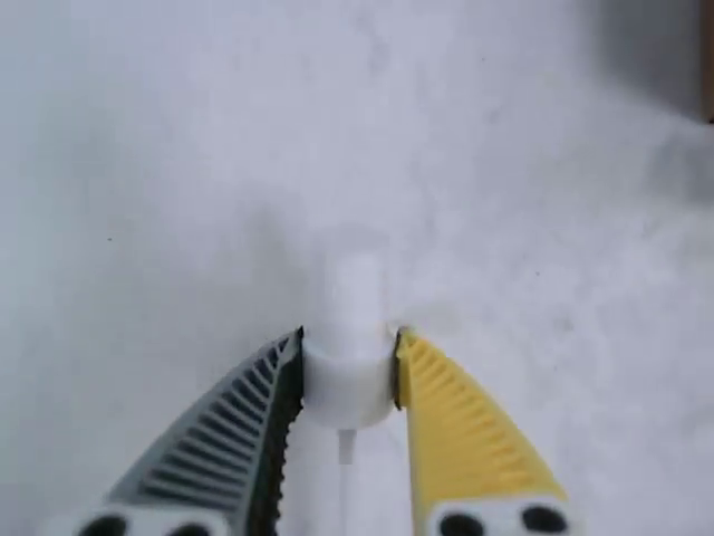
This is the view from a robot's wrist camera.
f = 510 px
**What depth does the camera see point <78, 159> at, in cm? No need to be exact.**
18

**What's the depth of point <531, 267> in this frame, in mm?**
159

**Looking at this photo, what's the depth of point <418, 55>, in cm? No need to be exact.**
17

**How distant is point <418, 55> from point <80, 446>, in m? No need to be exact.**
0.18

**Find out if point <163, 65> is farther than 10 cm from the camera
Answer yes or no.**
yes

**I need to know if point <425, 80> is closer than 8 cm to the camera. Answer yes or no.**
no

